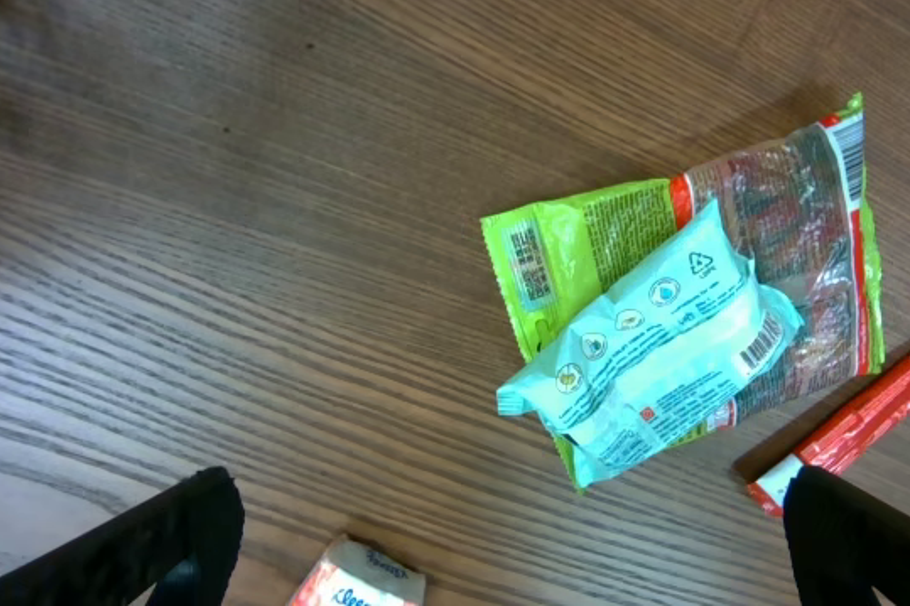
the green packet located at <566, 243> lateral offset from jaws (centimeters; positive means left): -2
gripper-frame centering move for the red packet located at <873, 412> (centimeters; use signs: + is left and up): -19, -11
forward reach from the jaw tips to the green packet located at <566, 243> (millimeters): 151
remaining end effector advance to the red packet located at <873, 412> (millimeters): 165
